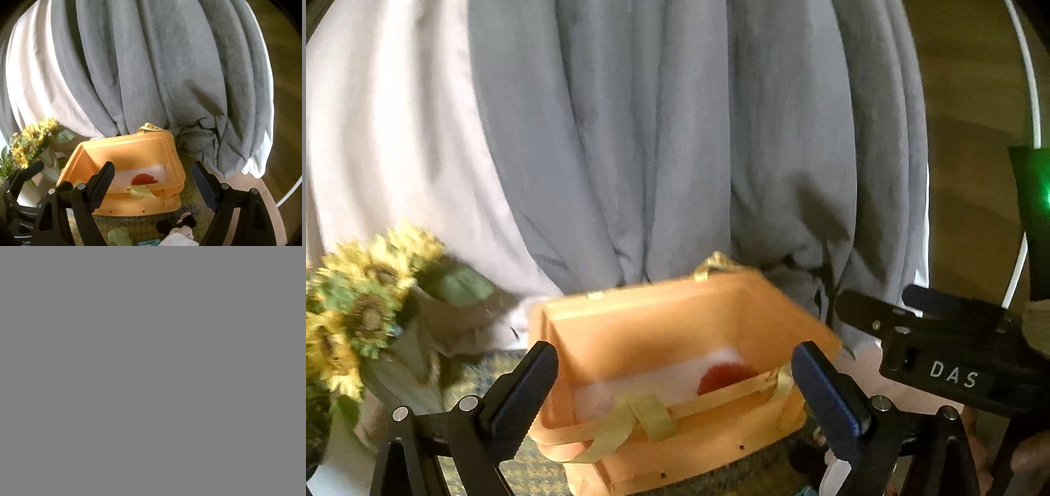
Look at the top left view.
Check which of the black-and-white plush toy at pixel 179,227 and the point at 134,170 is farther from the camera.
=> point at 134,170
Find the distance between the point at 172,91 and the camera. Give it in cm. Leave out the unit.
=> 34.9
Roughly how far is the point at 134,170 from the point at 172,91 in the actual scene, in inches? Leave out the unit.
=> 11.5
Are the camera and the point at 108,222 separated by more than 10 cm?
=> Yes.
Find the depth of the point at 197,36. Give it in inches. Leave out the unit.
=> 7.4
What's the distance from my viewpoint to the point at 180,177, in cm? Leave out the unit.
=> 19.5
